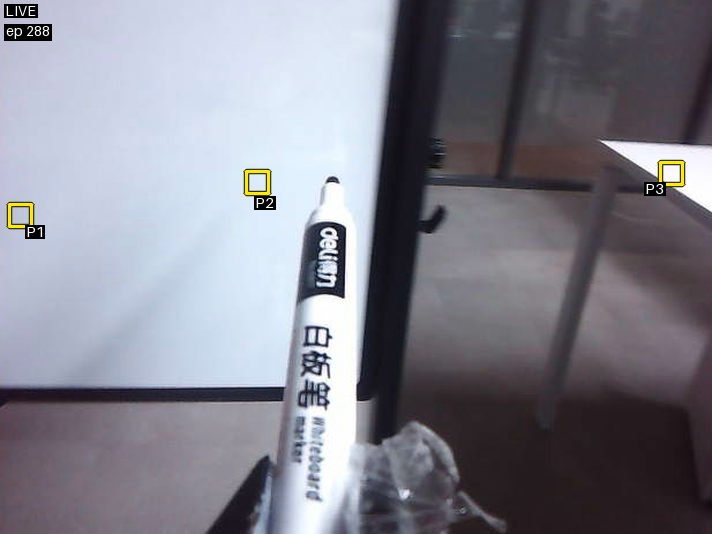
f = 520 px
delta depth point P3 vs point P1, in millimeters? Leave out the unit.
515
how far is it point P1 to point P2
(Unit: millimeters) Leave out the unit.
175
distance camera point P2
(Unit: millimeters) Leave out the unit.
392
